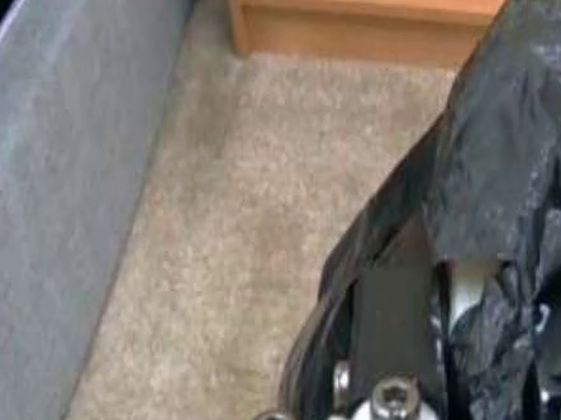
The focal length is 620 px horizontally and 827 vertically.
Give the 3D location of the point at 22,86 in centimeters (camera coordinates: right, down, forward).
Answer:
(-17.2, -6.2, 47.2)

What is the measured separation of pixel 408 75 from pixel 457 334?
0.649 metres

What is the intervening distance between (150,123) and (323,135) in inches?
6.92

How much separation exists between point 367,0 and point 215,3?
0.222 metres

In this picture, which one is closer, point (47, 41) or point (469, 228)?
point (469, 228)

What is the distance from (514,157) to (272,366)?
44.2 cm

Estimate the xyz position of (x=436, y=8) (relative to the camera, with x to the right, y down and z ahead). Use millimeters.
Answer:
(172, -168, 675)

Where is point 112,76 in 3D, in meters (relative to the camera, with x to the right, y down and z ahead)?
(-0.142, -0.087, 0.589)

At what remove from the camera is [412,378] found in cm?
9.1

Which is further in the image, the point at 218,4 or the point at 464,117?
the point at 218,4

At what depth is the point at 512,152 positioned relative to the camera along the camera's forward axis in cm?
10.5

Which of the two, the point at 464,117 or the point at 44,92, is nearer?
the point at 464,117

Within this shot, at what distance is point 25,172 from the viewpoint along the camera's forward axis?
462 millimetres

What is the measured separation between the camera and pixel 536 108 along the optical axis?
10.7 cm

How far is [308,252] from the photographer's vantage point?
0.595 metres

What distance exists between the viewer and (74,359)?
53.4cm

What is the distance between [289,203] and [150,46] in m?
0.185

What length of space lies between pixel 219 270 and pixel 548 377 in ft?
1.693

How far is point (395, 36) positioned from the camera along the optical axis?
2.337 ft

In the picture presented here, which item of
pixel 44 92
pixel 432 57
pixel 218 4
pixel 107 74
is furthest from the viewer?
pixel 218 4

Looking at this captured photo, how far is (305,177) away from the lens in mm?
648

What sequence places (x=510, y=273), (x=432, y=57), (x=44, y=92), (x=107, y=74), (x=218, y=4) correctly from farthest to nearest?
(x=218, y=4) > (x=432, y=57) > (x=107, y=74) > (x=44, y=92) > (x=510, y=273)

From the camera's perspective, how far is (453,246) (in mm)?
102
